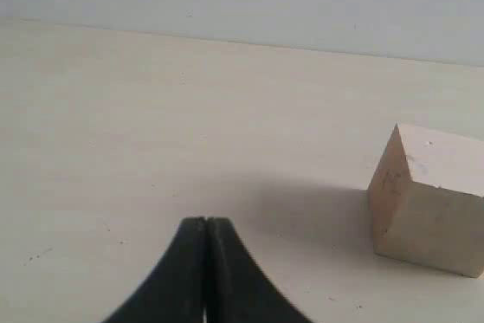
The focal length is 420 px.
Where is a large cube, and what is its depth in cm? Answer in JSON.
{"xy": [432, 201], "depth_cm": 30.8}
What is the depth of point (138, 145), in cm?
43.6
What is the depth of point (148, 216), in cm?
35.8
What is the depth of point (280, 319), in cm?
7.0
